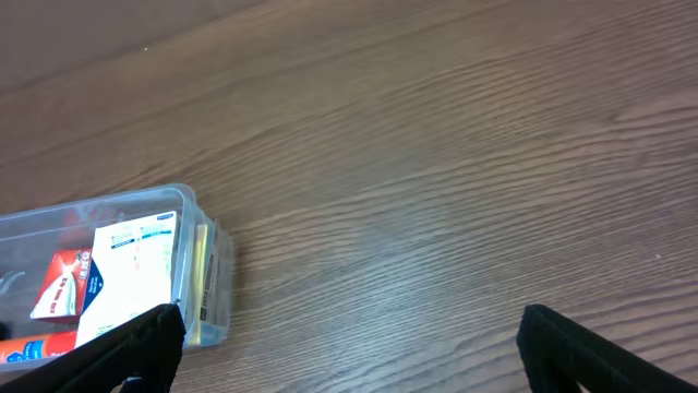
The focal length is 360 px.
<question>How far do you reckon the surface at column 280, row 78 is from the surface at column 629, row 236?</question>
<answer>~42.4 cm</answer>
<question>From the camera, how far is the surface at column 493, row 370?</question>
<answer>~28.3 cm</answer>
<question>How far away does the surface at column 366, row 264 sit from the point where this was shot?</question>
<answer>~34.2 cm</answer>
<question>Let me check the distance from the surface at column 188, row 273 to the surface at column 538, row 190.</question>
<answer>~32.6 cm</answer>
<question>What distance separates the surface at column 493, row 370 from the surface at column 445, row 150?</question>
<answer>~21.3 cm</answer>
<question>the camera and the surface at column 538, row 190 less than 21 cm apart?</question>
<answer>no</answer>
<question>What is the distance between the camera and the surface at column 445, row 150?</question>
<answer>~37.9 cm</answer>
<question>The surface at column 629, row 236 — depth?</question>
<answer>~30.6 cm</answer>
